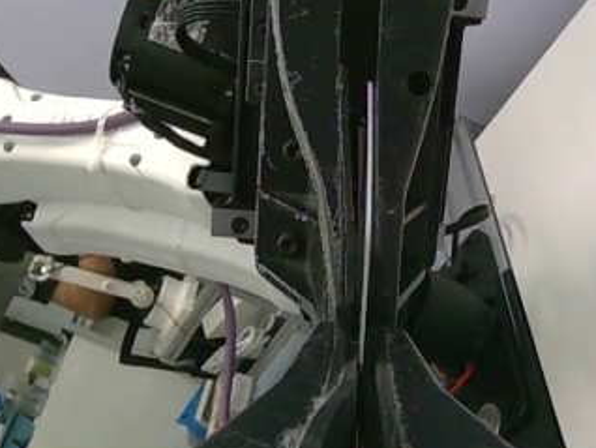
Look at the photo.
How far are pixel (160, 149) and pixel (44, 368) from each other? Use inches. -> 87.0
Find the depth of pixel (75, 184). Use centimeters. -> 44.7
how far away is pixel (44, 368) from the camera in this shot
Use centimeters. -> 243.6
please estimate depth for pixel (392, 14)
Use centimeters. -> 21.3
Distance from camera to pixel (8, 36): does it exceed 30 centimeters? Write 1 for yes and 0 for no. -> 1
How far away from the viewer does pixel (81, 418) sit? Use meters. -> 2.002
